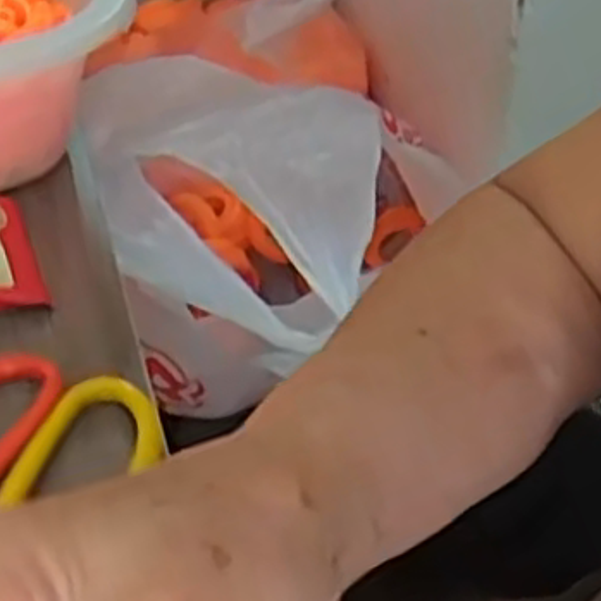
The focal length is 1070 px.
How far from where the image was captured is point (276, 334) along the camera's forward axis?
0.609m

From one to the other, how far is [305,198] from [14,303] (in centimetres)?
21.8

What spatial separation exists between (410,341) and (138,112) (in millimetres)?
533

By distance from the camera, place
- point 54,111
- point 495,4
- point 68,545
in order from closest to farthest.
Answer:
point 68,545
point 54,111
point 495,4

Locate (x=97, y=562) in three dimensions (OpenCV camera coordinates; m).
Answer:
(-0.035, 0.044, 0.189)

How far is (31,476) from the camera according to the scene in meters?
0.377

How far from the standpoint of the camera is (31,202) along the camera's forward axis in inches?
19.11

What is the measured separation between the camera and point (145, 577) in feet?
0.611

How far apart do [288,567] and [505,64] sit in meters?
0.786

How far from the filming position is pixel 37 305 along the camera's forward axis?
43.0cm

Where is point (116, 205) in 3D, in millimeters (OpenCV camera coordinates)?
(-104, -54, 605)

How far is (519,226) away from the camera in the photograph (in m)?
0.344

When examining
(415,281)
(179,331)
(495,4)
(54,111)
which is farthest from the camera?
(495,4)

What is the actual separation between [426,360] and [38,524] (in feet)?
0.412

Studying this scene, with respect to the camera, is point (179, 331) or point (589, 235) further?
point (179, 331)

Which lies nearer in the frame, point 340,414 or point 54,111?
point 340,414

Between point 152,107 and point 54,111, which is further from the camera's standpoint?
point 152,107

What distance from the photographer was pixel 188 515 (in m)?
0.197

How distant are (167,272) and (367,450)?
375 millimetres

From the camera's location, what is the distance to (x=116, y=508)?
0.198 metres

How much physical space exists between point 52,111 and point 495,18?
575 millimetres

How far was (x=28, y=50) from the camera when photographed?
0.406 metres

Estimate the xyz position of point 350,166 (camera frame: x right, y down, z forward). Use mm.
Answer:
(29, -78, 620)
